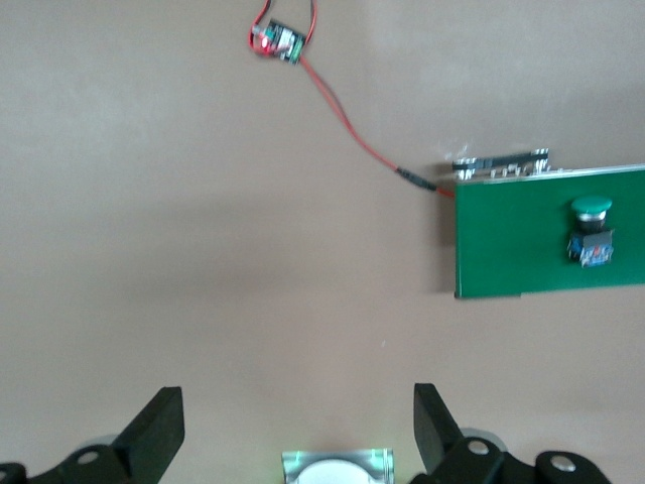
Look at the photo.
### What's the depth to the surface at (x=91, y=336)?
63.2 centimetres.

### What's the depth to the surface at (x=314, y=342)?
61.4 centimetres.

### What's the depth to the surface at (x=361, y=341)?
60.9 centimetres.

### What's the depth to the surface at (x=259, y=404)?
65.5 centimetres.

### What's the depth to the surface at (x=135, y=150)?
53.9 centimetres.

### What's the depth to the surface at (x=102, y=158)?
54.5 centimetres.

